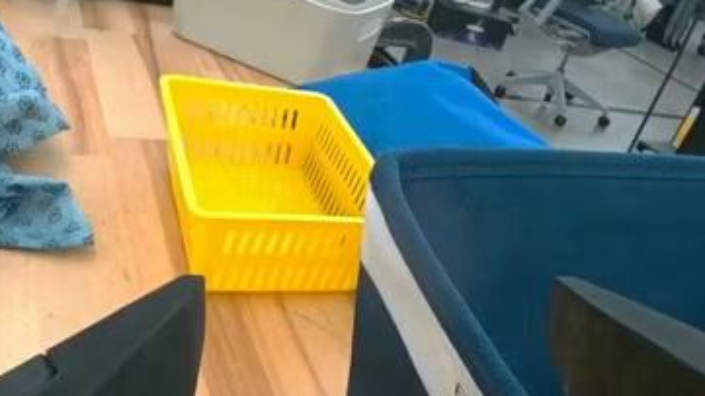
- From the camera, how far is the spot at pixel (639, 217) in cm? Tell me briefly.
- Estimated at 27.0 centimetres.
- distance camera the spot at pixel (241, 127)
(Unit: cm) Tell me briefly.
- Roughly 41.3 centimetres.
- How far into the scene is the spot at pixel (114, 291), counting from the camera in cm? Tell me briefly.
- Approximately 29.6 centimetres.
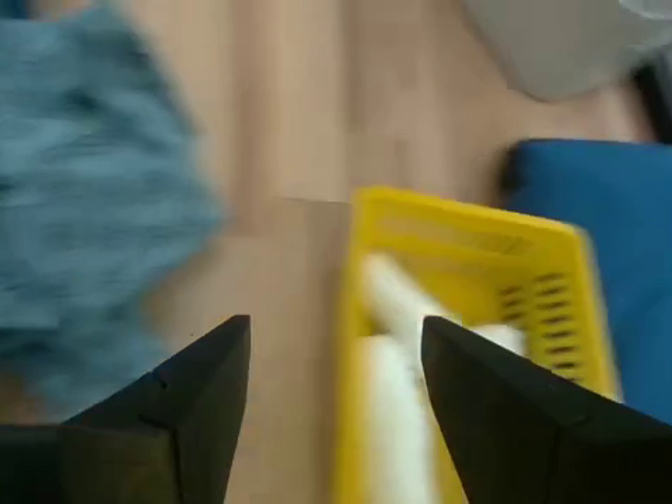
- From the camera, how far is the spot at pixel (594, 230) in cm? Tell me briefly.
- Estimated at 23.0 centimetres.
- distance camera the spot at pixel (402, 282)
(Unit: cm) Tell me briefly.
- Roughly 20.9 centimetres.
- How far into the scene is the spot at pixel (303, 196), counting from the camera in cm? Tell me briefly.
- Approximately 24.1 centimetres.
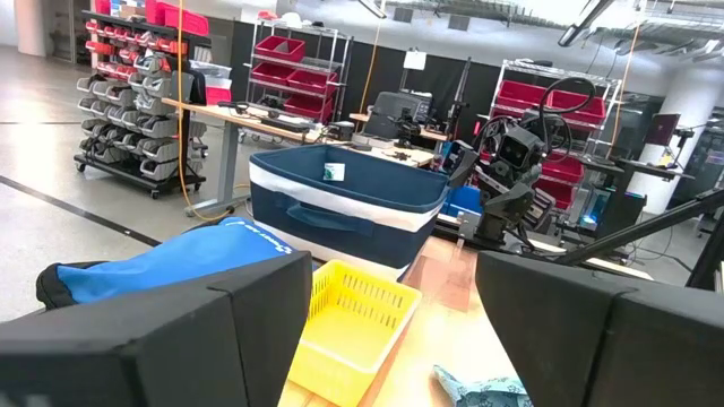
- From the camera, how far is the spot at pixel (661, 66) in cm? Tell me briefly.
- Estimated at 393.1 centimetres.
- distance camera the spot at pixel (178, 222)
(Unit: cm) Tell me briefly.
- Roughly 246.3 centimetres.
- How far into the scene is the spot at pixel (344, 206), counting from the camera in cm? Tell me briefly.
- Approximately 47.9 centimetres.
